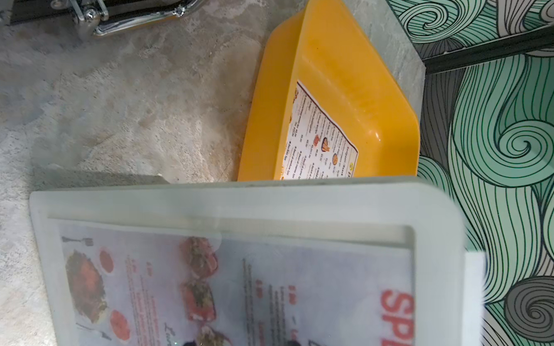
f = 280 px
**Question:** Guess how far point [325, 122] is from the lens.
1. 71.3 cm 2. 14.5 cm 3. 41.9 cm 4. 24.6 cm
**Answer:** 3. 41.9 cm

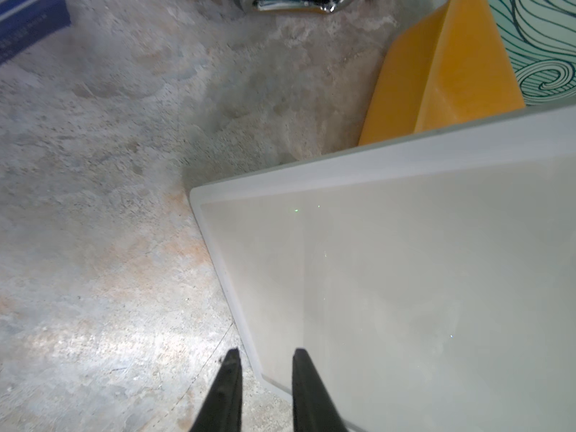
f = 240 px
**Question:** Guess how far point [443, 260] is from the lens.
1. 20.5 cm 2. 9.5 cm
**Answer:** 2. 9.5 cm

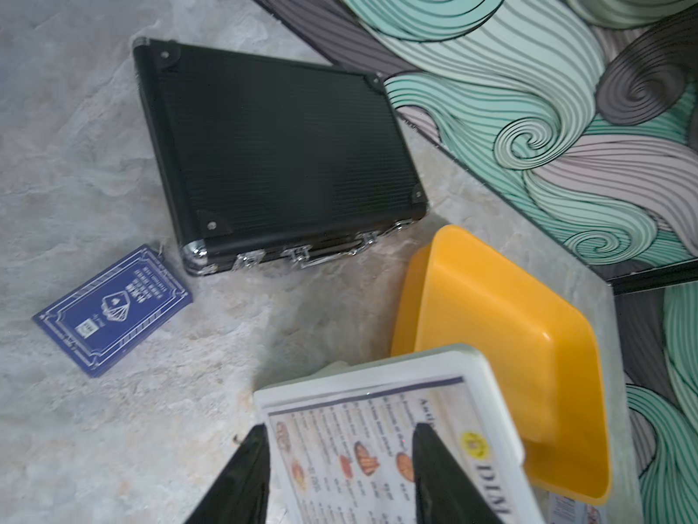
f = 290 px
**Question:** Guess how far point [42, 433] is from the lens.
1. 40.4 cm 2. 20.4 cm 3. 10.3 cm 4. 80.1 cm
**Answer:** 2. 20.4 cm

